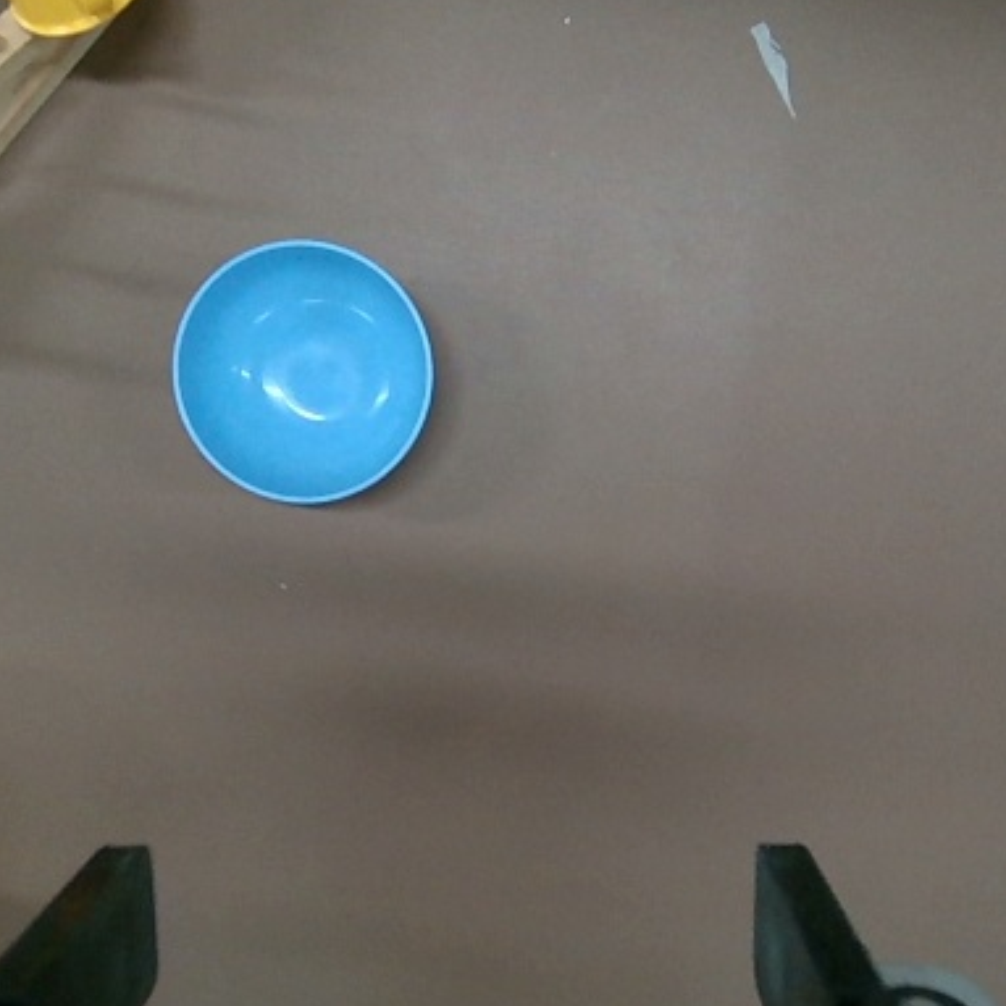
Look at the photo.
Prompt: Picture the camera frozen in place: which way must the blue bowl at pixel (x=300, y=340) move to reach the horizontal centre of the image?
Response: Right.

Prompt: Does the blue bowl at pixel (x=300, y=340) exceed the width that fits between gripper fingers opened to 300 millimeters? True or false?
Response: False.

